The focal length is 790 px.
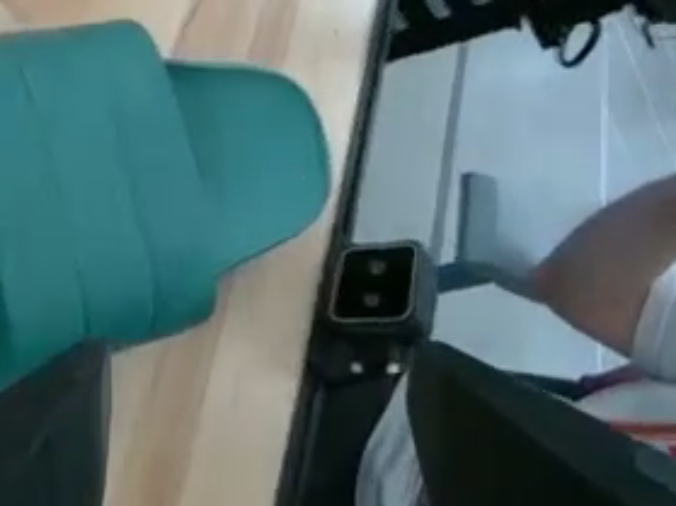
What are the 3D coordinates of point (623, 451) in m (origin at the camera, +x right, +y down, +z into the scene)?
(0.025, 0.018, 0.078)

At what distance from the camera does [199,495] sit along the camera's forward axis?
317mm

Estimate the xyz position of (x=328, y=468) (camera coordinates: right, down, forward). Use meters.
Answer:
(-0.007, 0.107, 0.398)

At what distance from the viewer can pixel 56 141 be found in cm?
20.5

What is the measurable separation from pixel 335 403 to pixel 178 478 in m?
0.113

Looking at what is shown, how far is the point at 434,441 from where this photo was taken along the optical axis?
9.9 cm

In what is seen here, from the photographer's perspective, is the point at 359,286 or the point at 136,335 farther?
the point at 359,286

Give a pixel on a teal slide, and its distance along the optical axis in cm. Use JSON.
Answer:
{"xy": [15, 216], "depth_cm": 19.4}

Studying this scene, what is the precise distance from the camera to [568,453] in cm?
7.6

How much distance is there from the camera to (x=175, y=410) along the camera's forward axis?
0.310 metres

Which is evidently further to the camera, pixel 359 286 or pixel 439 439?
pixel 359 286

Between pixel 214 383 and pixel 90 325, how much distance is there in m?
0.125

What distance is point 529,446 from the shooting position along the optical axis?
7.9 centimetres

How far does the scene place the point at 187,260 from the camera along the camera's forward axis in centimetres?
23.1

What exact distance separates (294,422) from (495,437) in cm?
30.3

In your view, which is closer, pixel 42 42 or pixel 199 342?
pixel 42 42

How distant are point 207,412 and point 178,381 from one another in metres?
0.022

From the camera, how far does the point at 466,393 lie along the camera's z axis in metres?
0.092
